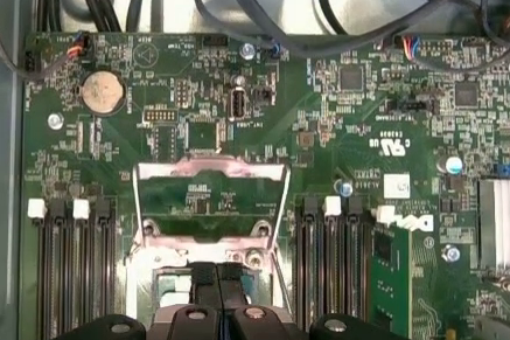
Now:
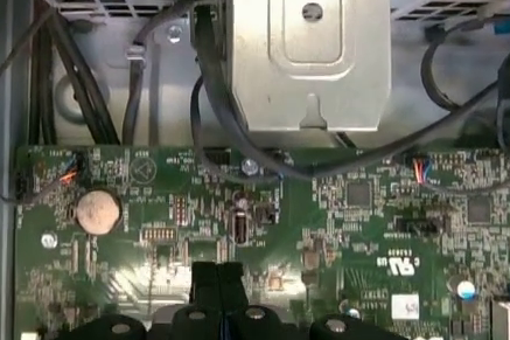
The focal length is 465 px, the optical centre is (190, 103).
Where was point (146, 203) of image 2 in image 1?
[148, 87]
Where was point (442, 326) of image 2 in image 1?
[432, 204]
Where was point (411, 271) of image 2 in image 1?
[402, 152]
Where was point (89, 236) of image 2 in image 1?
[93, 117]
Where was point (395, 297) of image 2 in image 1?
[386, 176]
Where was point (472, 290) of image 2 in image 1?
[460, 166]
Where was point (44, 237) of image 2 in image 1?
[51, 117]
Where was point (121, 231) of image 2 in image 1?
[125, 113]
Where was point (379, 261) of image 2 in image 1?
[372, 142]
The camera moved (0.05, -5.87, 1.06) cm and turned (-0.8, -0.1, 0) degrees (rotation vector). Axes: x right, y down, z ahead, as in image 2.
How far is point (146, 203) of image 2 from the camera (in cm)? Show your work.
Match in image 1: (148, 87)
Lens distortion: small
Without the rotation = (148, 87) rotated by (0.8, 0.1, 0) degrees = (149, 80)
Shift in y = 80 − 203 = -123 px
Pixels from centre = 80 − 103 = -23 px
Depth = (focal length × move down − pixels from centre × move ahead) / shift = (465 × (-5.87) − (-23) × 1.06) / (-123) = (-2729.55 − (-24.38)) / (-123) = -2705.17 / (-123) = 22.0 cm
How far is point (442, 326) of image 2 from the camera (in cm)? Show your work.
Match in image 1: (432, 204)
Lens distortion: small
Without the rotation = (432, 204) rotated by (0.8, 0.1, 0) degrees = (432, 197)
Shift in y = 197 − 326 = -129 px
Pixels from centre = 197 − 103 = 94 px
Depth = (focal length × move down − pixels from centre × move ahead) / shift = (465 × (-5.87) − 94 × 1.06) / (-129) = (-2729.55 − 99.64) / (-129) = -2829.19 / (-129) = 21.9 cm
